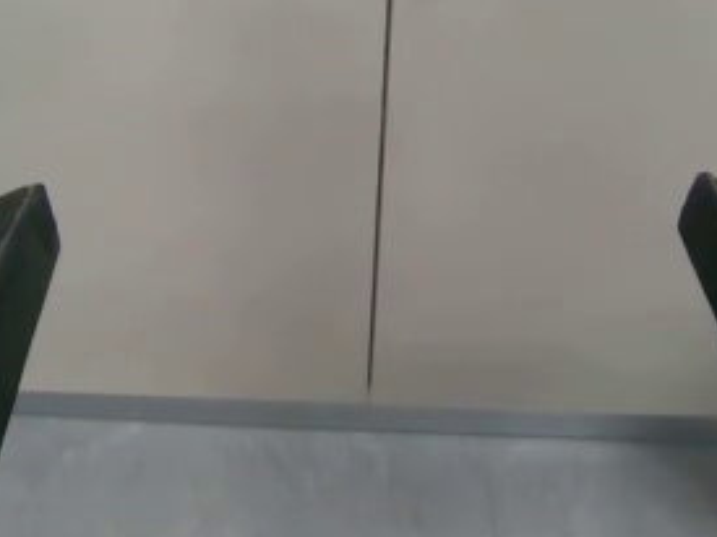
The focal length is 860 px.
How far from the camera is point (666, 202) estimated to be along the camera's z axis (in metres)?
0.511

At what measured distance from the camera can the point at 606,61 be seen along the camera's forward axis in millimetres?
446

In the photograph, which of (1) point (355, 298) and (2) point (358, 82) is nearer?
(2) point (358, 82)

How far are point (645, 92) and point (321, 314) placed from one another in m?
0.246

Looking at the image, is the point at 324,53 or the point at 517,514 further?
the point at 517,514

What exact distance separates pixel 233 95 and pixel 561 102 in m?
0.177

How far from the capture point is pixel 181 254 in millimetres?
540

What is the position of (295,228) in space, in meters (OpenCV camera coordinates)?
(-0.038, -0.025, 0.523)

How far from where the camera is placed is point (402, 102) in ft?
1.517

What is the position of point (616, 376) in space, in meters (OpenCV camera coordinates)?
(0.193, 0.080, 0.655)

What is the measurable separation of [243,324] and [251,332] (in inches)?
0.58

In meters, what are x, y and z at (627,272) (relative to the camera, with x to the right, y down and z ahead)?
(0.170, 0.002, 0.552)

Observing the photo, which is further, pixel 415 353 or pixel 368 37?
pixel 415 353

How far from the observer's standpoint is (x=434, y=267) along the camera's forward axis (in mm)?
546

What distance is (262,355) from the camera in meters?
0.619

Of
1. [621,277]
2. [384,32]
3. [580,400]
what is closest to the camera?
[384,32]

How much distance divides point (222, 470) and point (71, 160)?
384 millimetres

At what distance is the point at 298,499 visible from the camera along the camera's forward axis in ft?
2.509

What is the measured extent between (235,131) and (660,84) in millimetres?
229

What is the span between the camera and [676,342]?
2.034 ft

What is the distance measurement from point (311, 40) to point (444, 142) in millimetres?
96

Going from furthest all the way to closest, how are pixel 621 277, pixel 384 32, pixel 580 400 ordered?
pixel 580 400 → pixel 621 277 → pixel 384 32

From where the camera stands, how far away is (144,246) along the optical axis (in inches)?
21.06
